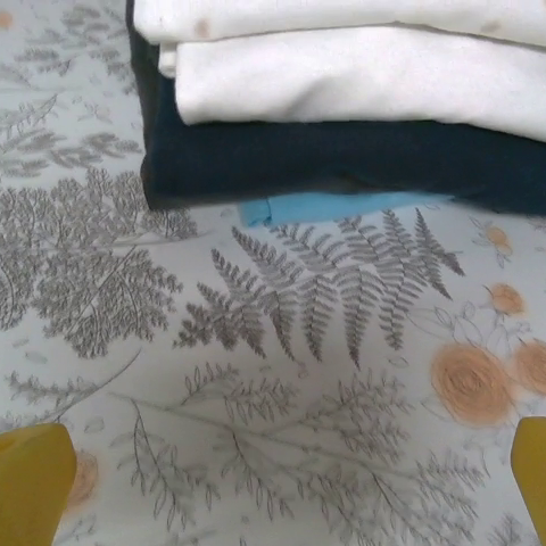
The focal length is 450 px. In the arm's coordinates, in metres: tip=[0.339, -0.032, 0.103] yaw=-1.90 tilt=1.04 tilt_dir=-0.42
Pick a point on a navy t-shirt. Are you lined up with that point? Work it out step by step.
Navy t-shirt: at (377, 159)
Going straight down, the gripper lands at: (255, 499)
Gap right in the image ≈ 0.046 m
Gap up in the image ≈ 0.133 m
Image right, in the arm's axes = (cos(yaw), sin(yaw)) = (cos(-1.90), sin(-1.90)) = (-0.323, -0.946)
Image up, in the arm's axes = (-sin(yaw), cos(yaw)) = (0.946, -0.323)
Move = gap right × image right + gap up × image up = 0.046 × (-0.323, -0.946) + 0.133 × (0.946, -0.323) = (0.111, -0.086) m
New position = tip + move = (0.339, -0.032) + (0.111, -0.086) = (0.450, -0.118) m
Distance to move = √(0.111² + (-0.086)²) = 0.140 m
Lined up (within 0.02 m)? 0.140 ≥ 0.02, so no
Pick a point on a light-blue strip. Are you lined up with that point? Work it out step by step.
Light-blue strip: at (337, 208)
Going straight down, the gripper lands at: (255, 499)
Gap right in the image ≈ 0.040 m
Gap up in the image ≈ 0.143 m
Image right, in the arm's axes = (cos(yaw), sin(yaw)) = (cos(-1.90), sin(-1.90)) = (-0.323, -0.946)
Image up, in the arm's axes = (-sin(yaw), cos(yaw)) = (0.946, -0.323)
Move = gap right × image right + gap up × image up = 0.040 × (-0.323, -0.946) + 0.143 × (0.946, -0.323) = (0.122, -0.084) m
New position = tip + move = (0.339, -0.032) + (0.122, -0.084) = (0.461, -0.116) m
Distance to move = √(0.122² + (-0.084)²) = 0.148 m
Lined up (within 0.02 m)? 0.148 ≥ 0.02, so no
